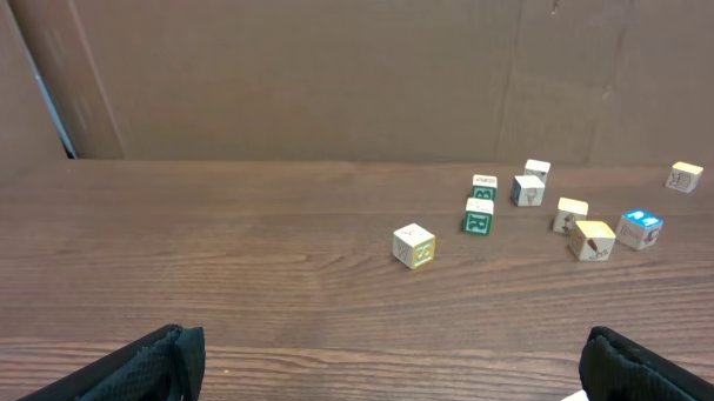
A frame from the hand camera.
Q1. How far must the jaws travel forward to reach the level of the blue-faced cube at (x=639, y=227)? Reply in plain English.
A1. Close to 0.280 m.

Q2. lateral offset of the blue-faced cube at (x=639, y=227) from the gripper fingers? Reply in plain English.
A2. From here, 0.274 m right.

Q3. In image terms, is the butterfly block at (x=592, y=234) left of the end effector? Return a boolean.
A3. False

Q4. How far are the pincers' tips from the green-faced cube at (x=479, y=207)? Reply in plain English.
A4. Around 0.353 m to the green-faced cube at (x=479, y=207).

Q5. how far ahead of the gripper tips is the butterfly block at (x=592, y=234) along its axis
Reply in plain English.
A5. Around 0.261 m forward.

